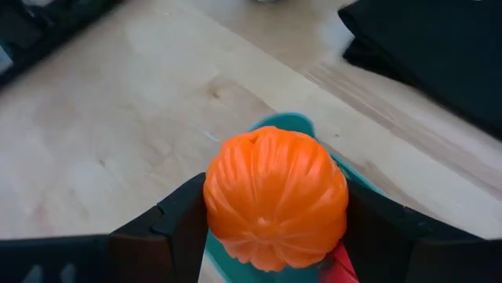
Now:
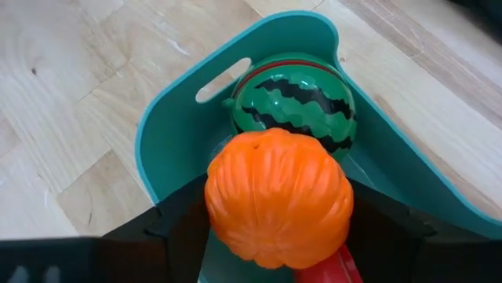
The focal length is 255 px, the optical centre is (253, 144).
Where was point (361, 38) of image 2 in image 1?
[350, 119]
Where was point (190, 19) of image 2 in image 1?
[218, 114]
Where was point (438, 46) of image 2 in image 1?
[410, 121]
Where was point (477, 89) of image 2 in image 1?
[447, 152]
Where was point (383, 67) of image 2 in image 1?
[370, 140]
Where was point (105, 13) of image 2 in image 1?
[154, 114]
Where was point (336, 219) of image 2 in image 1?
moved
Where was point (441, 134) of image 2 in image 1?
[425, 191]
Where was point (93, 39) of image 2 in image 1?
[146, 134]
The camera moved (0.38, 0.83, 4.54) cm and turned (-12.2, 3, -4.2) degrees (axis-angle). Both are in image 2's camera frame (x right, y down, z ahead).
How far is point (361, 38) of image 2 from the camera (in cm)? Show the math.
In image 1: (350, 119)
Lens distortion: small
Without the rotation = (350, 119) rotated by (12.2, -3, 4.2) degrees = (342, 70)
Parallax in y = 70 - 38 = 32 px
Pixels from centre = 70 - 144 = -74 px
Depth = (focal length * move down - pixels from centre * move ahead) / parallax = (255 * 0.83 - (-74) * 4.54) / 32 = (211.65 - (-335.96)) / 32 = 547.61 / 32 = 17.1 cm
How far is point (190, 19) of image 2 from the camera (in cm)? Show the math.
In image 1: (218, 114)
Lens distortion: small
Without the rotation = (218, 114) rotated by (12.2, -3, 4.2) degrees = (207, 53)
Parallax in y = 53 - 19 = 34 px
Pixels from centre = 53 - 144 = -91 px
Depth = (focal length * move down - pixels from centre * move ahead) / parallax = (255 * 0.83 - (-91) * 4.54) / 34 = (211.65 - (-413.14)) / 34 = 624.79 / 34 = 18.4 cm
